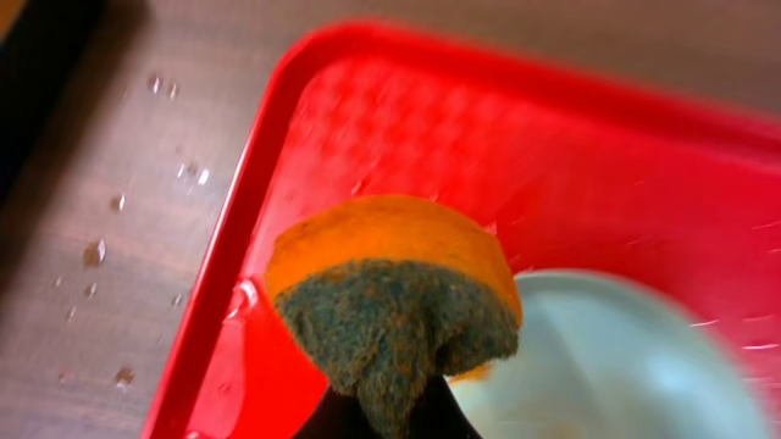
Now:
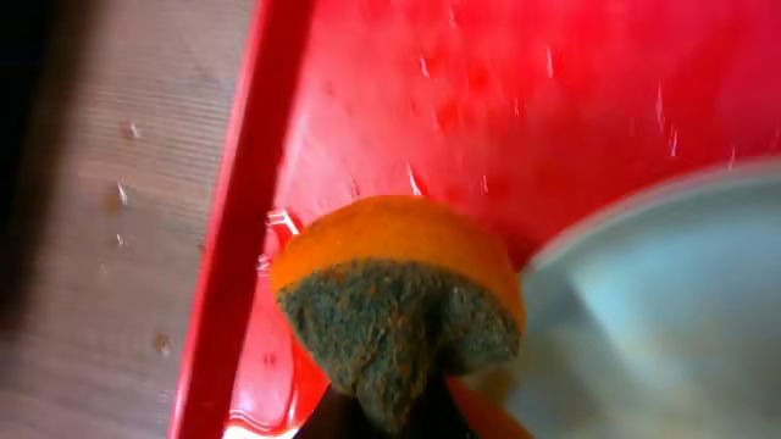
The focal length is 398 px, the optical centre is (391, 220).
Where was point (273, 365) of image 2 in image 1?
[227, 394]
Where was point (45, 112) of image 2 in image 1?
[32, 176]
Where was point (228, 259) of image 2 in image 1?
[202, 310]
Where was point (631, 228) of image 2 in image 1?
hidden
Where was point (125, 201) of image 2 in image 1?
[103, 257]
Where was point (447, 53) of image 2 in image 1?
[371, 183]
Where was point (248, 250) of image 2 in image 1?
[216, 304]
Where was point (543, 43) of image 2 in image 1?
[428, 187]
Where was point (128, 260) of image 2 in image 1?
[101, 307]
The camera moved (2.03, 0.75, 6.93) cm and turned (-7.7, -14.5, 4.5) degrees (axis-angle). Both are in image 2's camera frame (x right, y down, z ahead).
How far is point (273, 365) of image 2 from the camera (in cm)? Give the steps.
Same point in image 1: (227, 394)
Lens distortion: small
Corrected for the turn = (227, 394) rotated by (7.7, 14.5, -4.5) degrees = (351, 332)
Parallax in x = 351 - 273 = 78 px
Pixels from centre = 351 - 391 = -40 px
Depth = (focal length * move right - pixels from centre * move ahead) / parallax = (398 * 2.03 - (-40) * 6.93) / 78 = (807.94 - (-277.2)) / 78 = 1085.14 / 78 = 13.9 cm
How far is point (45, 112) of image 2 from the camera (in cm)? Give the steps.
Same point in image 1: (32, 176)
Lens distortion: small
Corrected for the turn = (32, 176) rotated by (7.7, 14.5, -4.5) degrees = (175, 153)
Parallax in x = 175 - 45 = 130 px
Pixels from centre = 175 - 391 = -216 px
Depth = (focal length * move right - pixels from centre * move ahead) / parallax = (398 * 2.03 - (-216) * 6.93) / 130 = (807.94 - (-1496.88)) / 130 = 2304.82 / 130 = 17.7 cm
